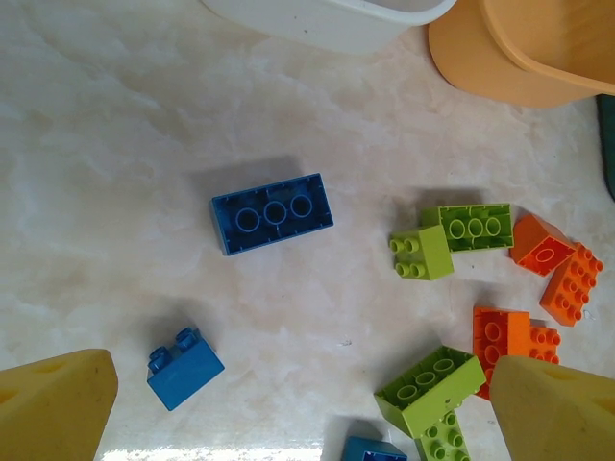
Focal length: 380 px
Operator: If the robot picked up the blue bricks and carried it over to the small brick at pixel column 184, row 367, would it move up or down in the image?
Options: up | down
Robot: down
Operator: quick one: does the small brick at pixel column 184, row 367 have to move left or right to line up with the gripper?
Options: right | left
Robot: right
Operator: Would a 20 centimetres advance of the gripper push its fingertips past the spot where they're even with the small brick at pixel column 184, row 367?
Options: Yes | No
Robot: Yes
Operator: Would the blue bricks be to the right of the fingers in this picture?
Options: Yes | No
Robot: No
